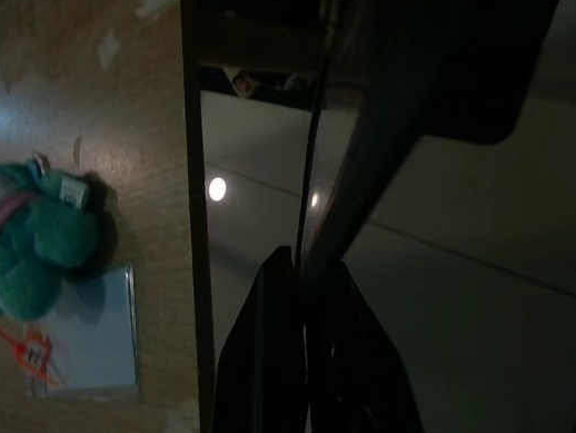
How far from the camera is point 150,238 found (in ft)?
0.673

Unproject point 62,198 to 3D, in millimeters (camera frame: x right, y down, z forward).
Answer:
(-118, -9, 228)

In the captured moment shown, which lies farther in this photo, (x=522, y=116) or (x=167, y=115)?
(x=522, y=116)

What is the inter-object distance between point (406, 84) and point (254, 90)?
1.038 meters

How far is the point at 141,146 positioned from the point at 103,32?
0.082m

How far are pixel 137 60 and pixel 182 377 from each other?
155 mm

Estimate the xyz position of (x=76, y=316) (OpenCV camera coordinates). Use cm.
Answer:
(-11.3, 5.4, 23.3)

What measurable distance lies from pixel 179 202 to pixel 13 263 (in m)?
0.091

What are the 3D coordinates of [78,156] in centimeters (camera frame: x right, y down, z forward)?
(-12.0, -3.4, 25.0)

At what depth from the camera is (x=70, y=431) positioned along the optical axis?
23.0cm

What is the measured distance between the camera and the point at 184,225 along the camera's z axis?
7.61 inches

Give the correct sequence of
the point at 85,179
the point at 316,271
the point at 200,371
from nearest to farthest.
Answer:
the point at 316,271 → the point at 200,371 → the point at 85,179

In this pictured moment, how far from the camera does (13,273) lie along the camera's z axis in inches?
8.20

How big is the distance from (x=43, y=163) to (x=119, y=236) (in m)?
0.097

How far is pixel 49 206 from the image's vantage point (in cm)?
22.0

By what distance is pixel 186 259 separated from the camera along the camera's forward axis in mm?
191

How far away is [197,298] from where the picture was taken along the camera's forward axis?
0.616 ft

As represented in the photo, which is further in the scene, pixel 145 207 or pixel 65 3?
pixel 65 3

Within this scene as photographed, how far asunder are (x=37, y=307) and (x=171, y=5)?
160 mm

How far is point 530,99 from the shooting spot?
2.498 ft

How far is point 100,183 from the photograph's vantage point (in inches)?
9.17

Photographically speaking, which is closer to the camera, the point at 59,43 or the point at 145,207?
the point at 145,207

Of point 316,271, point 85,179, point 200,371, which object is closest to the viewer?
point 316,271
